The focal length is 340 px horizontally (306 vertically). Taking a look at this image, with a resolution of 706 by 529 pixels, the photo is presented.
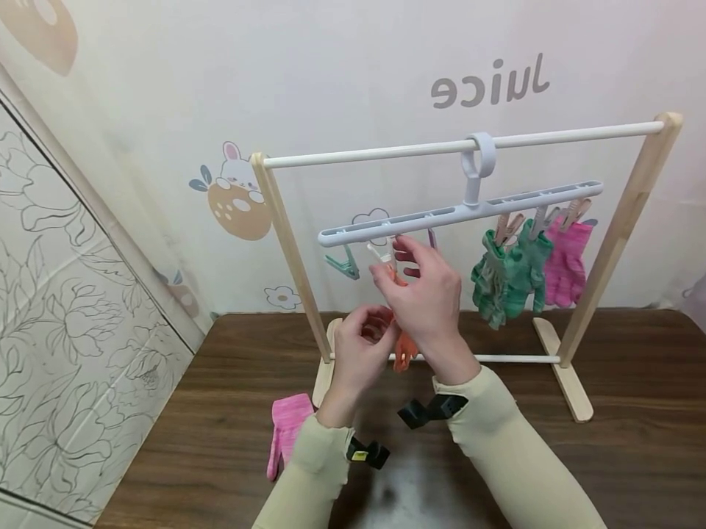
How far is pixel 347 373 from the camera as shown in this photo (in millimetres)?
411

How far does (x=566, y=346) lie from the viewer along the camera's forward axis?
571mm

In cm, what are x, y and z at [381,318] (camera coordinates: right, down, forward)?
(3.9, 8.1, 46.2)

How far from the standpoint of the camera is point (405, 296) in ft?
1.186

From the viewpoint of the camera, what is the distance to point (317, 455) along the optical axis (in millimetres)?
387

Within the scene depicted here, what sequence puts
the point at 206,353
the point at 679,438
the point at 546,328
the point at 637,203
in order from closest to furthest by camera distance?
the point at 637,203
the point at 679,438
the point at 546,328
the point at 206,353

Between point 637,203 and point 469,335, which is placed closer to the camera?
point 637,203

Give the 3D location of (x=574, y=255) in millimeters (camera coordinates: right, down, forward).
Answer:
(324, -15, 498)

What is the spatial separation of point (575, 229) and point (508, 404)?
0.985ft

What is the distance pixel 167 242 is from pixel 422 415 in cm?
57.9

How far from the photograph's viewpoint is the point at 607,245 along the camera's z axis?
43.1cm

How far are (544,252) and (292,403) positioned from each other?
1.595ft

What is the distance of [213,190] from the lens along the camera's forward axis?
2.025 feet

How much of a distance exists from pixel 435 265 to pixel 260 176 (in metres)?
0.233

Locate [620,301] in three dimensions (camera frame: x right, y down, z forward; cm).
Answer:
(56.6, 8.6, 71.9)

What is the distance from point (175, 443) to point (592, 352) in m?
0.757

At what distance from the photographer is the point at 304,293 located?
54.4 centimetres

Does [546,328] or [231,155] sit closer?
[231,155]

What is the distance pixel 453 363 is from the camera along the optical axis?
0.348m

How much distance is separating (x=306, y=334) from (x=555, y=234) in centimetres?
53.5

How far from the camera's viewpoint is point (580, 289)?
0.517 meters

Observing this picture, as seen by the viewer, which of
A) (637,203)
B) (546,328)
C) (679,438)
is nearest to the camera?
(637,203)

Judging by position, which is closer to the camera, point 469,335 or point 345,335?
point 345,335
